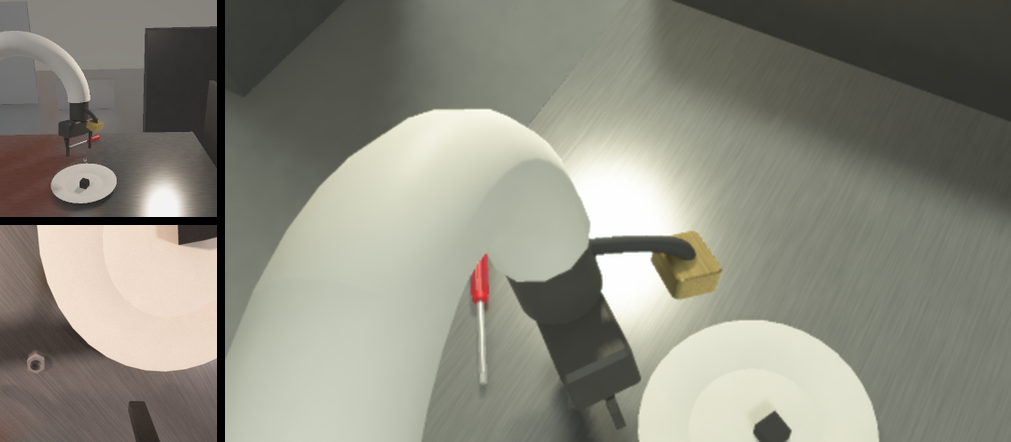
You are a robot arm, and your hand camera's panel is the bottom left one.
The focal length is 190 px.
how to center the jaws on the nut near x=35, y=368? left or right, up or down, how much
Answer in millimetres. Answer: left 17 millimeters, then up 8 millimeters
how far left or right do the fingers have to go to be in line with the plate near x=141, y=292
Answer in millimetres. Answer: right 67 millimeters
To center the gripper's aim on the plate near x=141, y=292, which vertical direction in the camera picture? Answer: up
